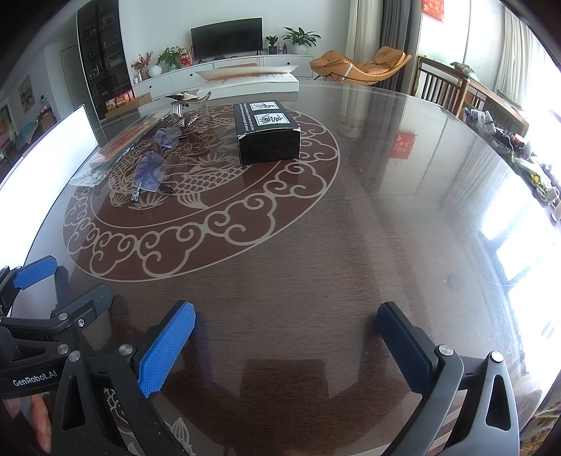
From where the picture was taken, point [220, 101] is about 0.331 m away.
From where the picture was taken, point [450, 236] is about 0.144 m away.
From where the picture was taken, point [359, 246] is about 0.139 m away.
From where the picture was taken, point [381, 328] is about 0.100 m away.
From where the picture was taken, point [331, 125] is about 0.252 m away.
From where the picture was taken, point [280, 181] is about 0.178 m away.
